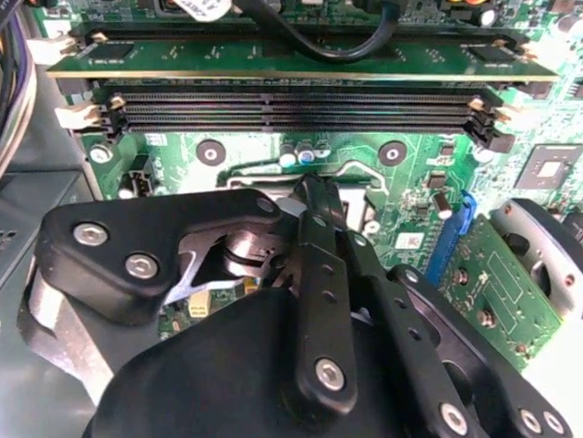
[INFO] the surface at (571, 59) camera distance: 0.131 m
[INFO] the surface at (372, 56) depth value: 0.102 m
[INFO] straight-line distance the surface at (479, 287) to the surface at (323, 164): 0.086 m
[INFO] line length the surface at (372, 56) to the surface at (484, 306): 0.113 m
